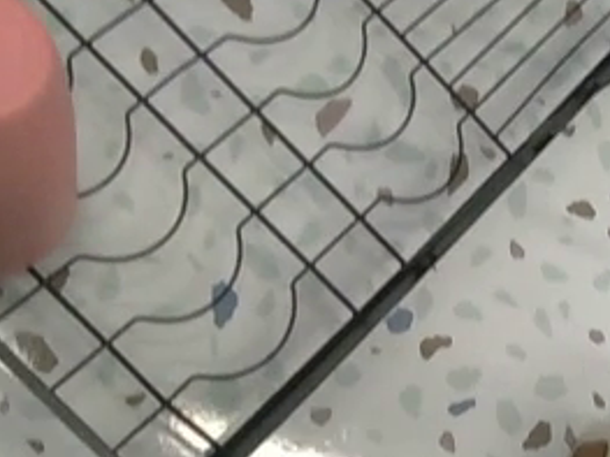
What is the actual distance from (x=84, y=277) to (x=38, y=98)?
0.13m

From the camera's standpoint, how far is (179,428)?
406 mm

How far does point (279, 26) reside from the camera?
484mm

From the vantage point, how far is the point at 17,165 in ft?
1.03

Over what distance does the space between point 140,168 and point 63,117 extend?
0.12 meters

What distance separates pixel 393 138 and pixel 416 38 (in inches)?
2.53

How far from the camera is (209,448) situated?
40.6 centimetres

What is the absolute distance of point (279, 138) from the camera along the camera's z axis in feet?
1.52

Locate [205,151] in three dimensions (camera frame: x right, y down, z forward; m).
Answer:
(-0.046, -0.035, 0.447)

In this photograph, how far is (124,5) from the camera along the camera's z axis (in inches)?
18.23

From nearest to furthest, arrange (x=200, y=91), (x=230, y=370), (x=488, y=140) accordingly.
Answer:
1. (x=230, y=370)
2. (x=200, y=91)
3. (x=488, y=140)

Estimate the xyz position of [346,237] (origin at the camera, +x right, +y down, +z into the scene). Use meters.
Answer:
(0.022, 0.005, 0.458)

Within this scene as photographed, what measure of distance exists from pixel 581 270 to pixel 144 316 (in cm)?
23.8

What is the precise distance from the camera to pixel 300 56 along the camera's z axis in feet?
1.58

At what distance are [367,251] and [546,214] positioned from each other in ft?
0.37

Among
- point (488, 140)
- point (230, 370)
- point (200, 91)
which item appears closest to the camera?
point (230, 370)

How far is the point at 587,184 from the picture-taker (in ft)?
1.68

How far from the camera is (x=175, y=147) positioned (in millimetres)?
449

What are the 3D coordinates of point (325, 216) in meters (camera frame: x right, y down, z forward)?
(0.011, -0.005, 0.459)

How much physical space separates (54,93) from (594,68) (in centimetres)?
29.7

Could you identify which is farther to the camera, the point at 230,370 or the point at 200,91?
the point at 200,91

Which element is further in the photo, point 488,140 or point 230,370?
point 488,140
